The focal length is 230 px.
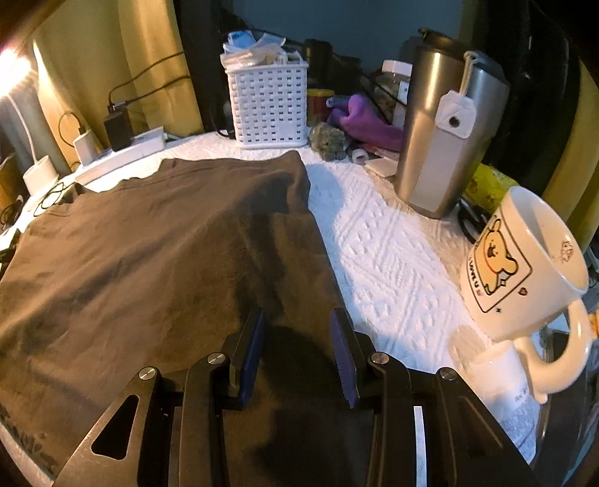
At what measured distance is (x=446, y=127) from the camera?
119mm

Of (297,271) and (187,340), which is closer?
(187,340)

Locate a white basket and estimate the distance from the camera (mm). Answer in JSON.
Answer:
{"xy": [268, 107], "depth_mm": 241}

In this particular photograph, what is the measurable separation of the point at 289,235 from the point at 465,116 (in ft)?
0.522

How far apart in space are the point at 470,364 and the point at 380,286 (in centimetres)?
9.0

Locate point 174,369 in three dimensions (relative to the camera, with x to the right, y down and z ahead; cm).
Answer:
(-7.0, 6.4, 10.3)

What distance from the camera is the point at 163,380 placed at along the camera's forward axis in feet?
0.215

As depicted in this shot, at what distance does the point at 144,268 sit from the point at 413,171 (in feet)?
0.766

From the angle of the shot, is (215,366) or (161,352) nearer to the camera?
(215,366)

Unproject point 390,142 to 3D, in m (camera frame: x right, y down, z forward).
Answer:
(0.115, -0.142, 0.249)

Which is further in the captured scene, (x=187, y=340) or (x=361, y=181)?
(x=361, y=181)

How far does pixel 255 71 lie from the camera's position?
20.1 cm

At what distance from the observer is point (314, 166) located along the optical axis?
253 millimetres

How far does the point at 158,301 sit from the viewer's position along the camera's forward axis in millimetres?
130

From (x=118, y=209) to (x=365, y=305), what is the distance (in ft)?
0.875

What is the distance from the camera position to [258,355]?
0.312ft

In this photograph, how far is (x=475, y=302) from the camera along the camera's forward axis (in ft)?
0.426

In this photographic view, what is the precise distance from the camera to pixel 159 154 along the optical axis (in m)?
0.297
